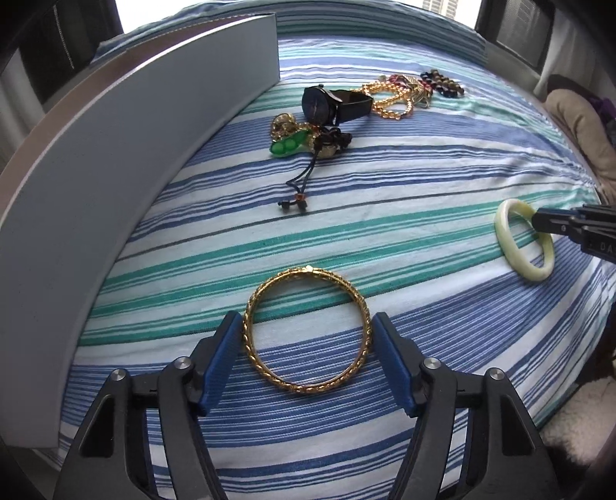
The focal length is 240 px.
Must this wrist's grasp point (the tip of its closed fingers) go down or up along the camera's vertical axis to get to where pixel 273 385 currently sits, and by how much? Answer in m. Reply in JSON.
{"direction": "down", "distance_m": 0.030}

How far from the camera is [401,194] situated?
6.22 inches

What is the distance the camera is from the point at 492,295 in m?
0.123

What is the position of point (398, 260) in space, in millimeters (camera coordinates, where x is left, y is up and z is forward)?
(-55, -4, 134)

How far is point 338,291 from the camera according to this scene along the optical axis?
0.127 m

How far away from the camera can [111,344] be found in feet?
0.356

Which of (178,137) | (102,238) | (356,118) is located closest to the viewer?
(102,238)

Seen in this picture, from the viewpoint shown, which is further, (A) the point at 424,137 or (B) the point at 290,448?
(A) the point at 424,137

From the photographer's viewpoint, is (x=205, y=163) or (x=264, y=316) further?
(x=205, y=163)

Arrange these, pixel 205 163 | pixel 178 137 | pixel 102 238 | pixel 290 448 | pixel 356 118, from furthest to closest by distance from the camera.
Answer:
pixel 356 118 → pixel 205 163 → pixel 178 137 → pixel 102 238 → pixel 290 448

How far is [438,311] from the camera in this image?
0.394 feet

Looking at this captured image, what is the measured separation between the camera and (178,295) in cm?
12.5

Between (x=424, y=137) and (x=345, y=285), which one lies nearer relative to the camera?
(x=345, y=285)

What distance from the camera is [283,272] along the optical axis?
0.420 feet

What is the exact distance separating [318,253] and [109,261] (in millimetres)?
149

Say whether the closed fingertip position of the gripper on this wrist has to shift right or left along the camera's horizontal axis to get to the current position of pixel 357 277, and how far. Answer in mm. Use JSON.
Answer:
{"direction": "right", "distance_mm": 29}

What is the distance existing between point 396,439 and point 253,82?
314 mm

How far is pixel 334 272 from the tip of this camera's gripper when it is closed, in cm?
3.0

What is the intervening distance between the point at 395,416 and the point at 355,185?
148 mm

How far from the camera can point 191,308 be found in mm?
122

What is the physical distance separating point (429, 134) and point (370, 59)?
0.240 m

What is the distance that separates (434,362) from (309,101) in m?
0.208

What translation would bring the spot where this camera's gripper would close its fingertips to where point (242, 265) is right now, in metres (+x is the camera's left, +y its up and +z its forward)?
(0.036, 0.028, 0.003)

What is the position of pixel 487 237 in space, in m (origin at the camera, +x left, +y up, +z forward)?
(-0.138, 0.013, 0.142)

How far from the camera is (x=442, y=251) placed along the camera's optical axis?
0.137m

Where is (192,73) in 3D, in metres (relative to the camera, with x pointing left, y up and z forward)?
(0.086, 0.138, 0.126)

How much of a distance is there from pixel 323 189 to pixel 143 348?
0.156 metres
